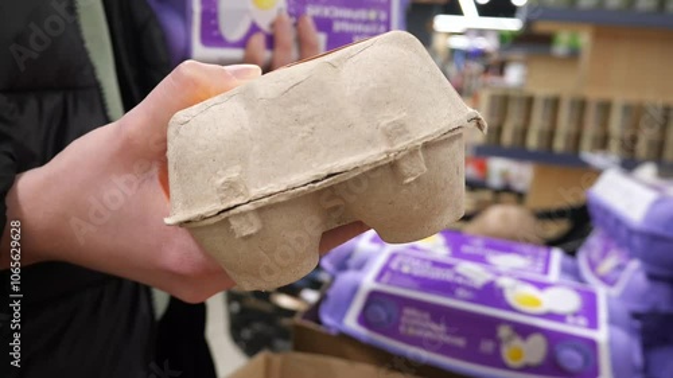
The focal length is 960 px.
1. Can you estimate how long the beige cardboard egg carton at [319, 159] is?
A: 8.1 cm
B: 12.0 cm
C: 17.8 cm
B
